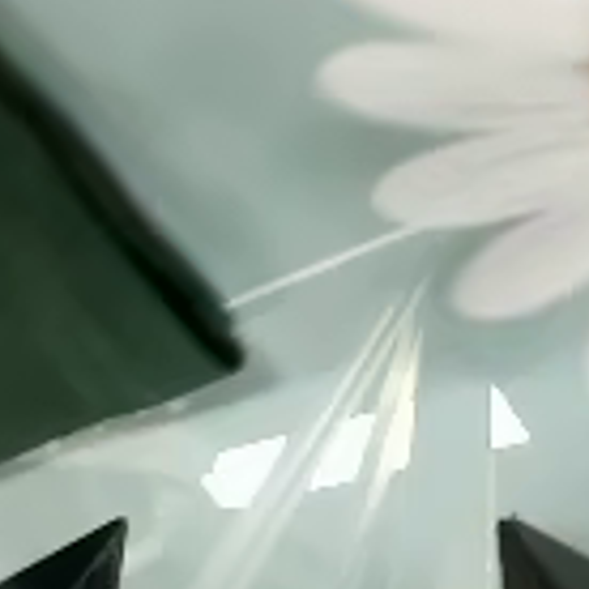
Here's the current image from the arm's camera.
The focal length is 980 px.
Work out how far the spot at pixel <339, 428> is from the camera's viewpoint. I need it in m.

0.217 meters, roughly.

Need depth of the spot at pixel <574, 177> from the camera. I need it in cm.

15.3 centimeters, roughly.

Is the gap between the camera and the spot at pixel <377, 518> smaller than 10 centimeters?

No

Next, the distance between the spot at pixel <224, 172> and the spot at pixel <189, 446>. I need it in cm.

8.6 centimeters or so.

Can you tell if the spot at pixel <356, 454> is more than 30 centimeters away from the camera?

No

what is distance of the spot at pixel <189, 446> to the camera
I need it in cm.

Maybe 24.3 centimeters.

